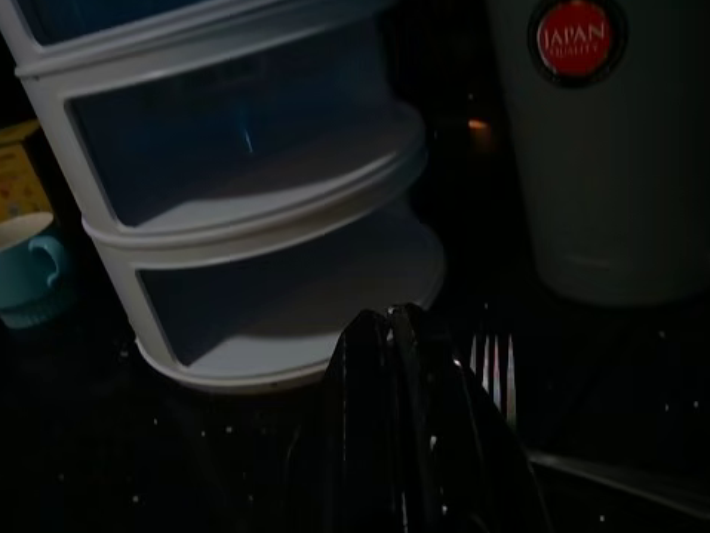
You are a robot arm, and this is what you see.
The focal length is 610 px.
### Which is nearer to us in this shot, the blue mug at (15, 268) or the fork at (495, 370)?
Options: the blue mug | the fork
the fork

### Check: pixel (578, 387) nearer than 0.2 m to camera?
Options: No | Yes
No

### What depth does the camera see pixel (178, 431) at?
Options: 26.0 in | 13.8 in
13.8 in

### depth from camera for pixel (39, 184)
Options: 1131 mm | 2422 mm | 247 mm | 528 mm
528 mm

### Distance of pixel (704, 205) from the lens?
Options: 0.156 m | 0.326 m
0.326 m

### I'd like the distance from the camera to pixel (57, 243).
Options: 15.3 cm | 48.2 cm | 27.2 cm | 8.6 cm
48.2 cm

